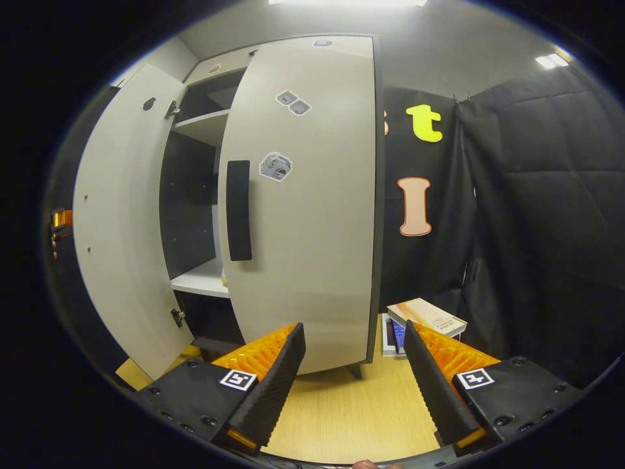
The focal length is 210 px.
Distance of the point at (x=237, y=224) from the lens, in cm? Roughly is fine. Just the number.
28
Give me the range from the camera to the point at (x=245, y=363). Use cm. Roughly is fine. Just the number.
9
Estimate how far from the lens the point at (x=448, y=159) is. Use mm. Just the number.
843
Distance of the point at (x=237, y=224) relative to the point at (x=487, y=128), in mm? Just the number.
1096
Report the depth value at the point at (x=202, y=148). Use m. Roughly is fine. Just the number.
0.57
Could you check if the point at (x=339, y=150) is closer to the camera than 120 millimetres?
no
